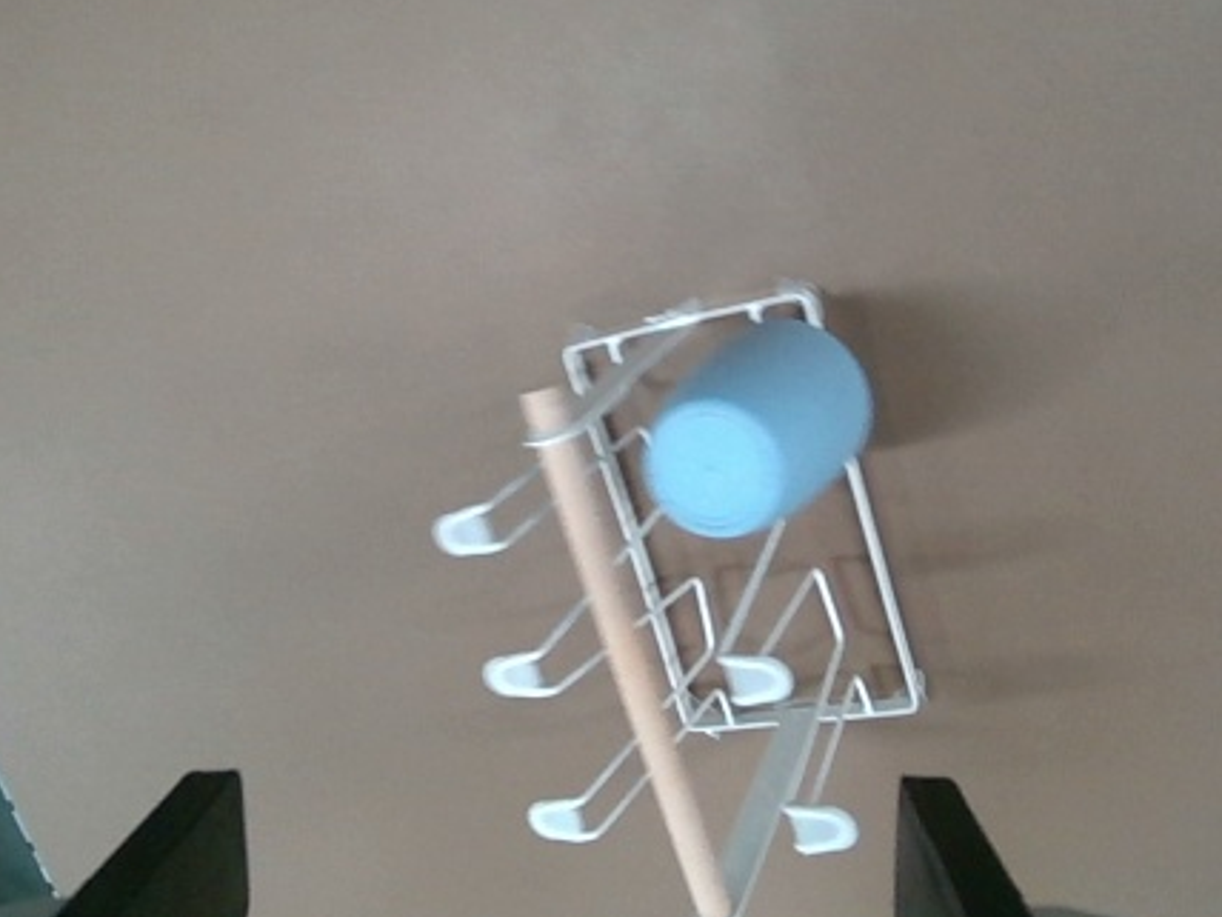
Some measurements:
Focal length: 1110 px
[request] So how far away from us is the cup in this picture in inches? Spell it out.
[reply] fifteen inches
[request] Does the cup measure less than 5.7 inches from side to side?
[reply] yes
